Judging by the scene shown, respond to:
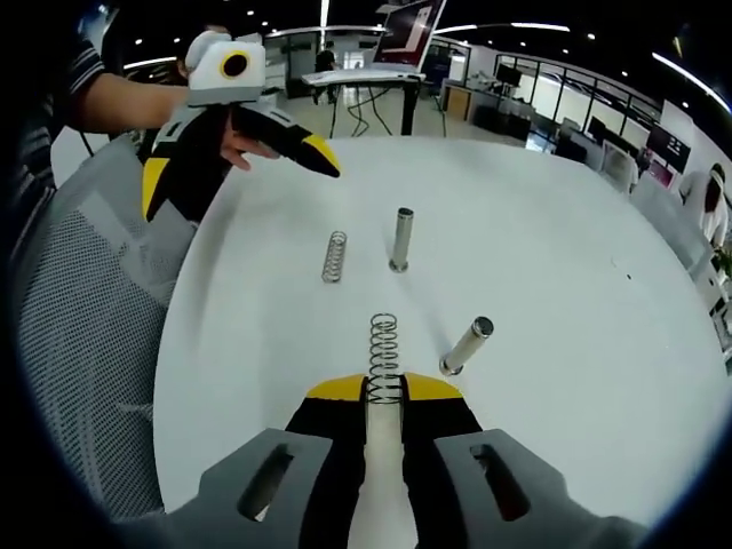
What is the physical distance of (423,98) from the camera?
4267 millimetres

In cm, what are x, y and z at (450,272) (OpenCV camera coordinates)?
(6.7, 0.2, 21.4)

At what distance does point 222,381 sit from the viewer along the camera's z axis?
133 millimetres

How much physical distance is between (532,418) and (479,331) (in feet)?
0.316

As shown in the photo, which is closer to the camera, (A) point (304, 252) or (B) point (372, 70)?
(A) point (304, 252)

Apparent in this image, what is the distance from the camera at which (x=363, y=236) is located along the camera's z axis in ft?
0.796

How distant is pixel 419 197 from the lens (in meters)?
0.303

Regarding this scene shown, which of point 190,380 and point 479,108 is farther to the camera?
point 479,108

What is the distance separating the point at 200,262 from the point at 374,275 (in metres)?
0.187

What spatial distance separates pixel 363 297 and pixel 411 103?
72.9 cm

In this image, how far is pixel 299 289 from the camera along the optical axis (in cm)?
19.3

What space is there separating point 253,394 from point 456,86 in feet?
17.767

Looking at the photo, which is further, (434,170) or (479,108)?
(479,108)

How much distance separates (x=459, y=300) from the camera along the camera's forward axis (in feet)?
0.632

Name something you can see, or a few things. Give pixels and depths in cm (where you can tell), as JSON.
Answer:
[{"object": "spring", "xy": [383, 340], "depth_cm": 16.6}, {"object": "pin", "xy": [467, 344], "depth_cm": 12.1}, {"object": "grey mesh chair", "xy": [92, 308]}]

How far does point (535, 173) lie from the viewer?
438 millimetres

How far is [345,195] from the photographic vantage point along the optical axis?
299 mm

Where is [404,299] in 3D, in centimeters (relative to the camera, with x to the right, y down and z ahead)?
(2.2, 2.2, 19.2)
